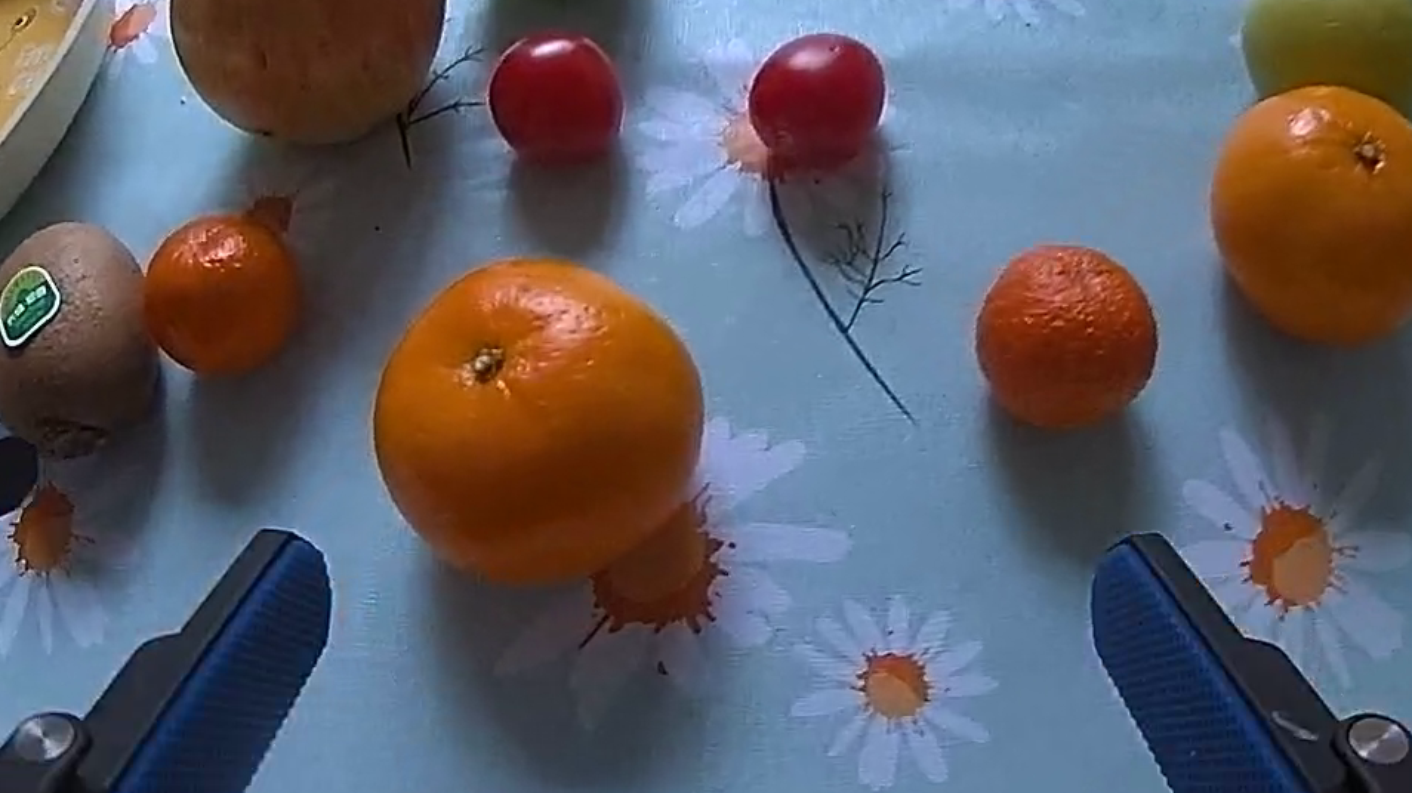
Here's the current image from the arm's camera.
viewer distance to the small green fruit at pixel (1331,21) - 17.7 cm.
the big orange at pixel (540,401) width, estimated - 5.4 cm.
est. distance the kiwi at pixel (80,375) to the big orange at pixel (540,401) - 11.5 cm.
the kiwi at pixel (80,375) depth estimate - 16.6 cm.
